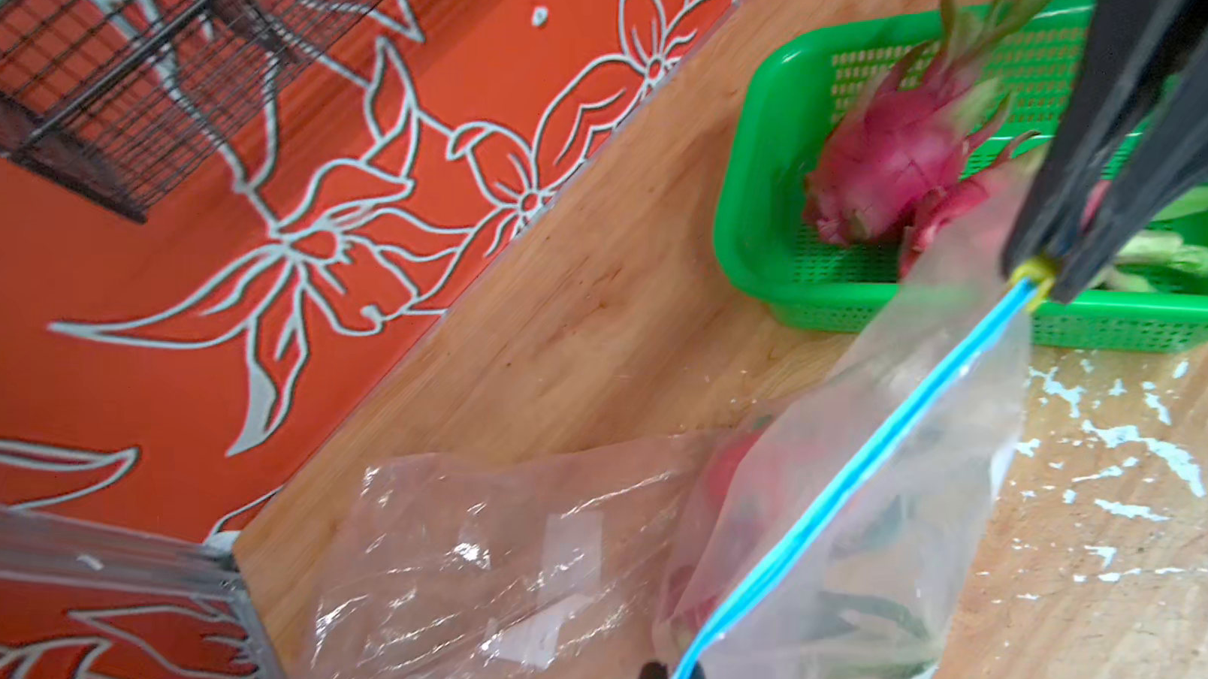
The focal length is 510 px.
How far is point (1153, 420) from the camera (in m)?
0.336
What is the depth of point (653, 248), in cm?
51.9
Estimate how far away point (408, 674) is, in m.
0.412
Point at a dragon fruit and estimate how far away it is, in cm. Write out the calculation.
Location: (904, 140)
Edge pixels: (890, 70), (988, 139)
Apparent size = √((988 - 890)² + (139 - 70)²) = 120 px
True size ≈ 9.2 cm
Distance = focal length · true size / apparent size = 510 · 9.2 / 120 = 39.1 cm
